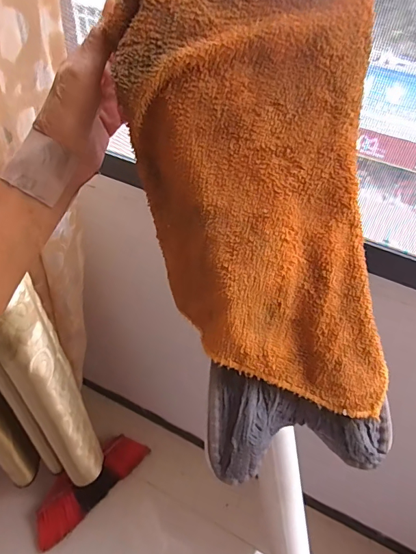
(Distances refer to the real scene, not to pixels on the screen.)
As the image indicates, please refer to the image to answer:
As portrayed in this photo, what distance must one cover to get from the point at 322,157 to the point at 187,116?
0.293 feet

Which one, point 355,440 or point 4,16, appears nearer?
point 355,440

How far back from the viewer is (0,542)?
1223 millimetres

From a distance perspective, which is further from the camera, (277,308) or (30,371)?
(30,371)

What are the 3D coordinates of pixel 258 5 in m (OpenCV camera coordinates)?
(0.031, -0.167, 0.246)

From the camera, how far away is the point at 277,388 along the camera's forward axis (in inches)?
11.36

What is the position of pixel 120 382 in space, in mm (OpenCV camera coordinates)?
(-280, 340, 1311)

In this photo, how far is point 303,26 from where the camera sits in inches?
9.52

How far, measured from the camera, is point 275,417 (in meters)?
0.295

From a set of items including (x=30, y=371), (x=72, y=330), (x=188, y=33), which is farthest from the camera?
(x=72, y=330)

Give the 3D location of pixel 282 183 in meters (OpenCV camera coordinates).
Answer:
(0.048, -0.059, 0.256)

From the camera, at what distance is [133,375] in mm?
1311

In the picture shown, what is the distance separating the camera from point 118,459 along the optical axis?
1.308 meters

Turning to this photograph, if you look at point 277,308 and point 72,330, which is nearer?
point 277,308

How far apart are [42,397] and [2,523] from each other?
772 mm

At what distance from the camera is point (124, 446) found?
132.5 centimetres

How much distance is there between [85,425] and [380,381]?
886mm

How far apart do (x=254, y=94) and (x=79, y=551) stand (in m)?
1.406

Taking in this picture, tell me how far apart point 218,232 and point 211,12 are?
13.2 cm

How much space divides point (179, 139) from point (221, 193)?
42mm

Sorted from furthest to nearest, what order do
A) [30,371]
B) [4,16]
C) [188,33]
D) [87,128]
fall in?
[30,371]
[4,16]
[87,128]
[188,33]

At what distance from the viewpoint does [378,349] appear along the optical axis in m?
0.282

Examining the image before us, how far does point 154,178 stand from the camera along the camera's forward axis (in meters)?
0.278
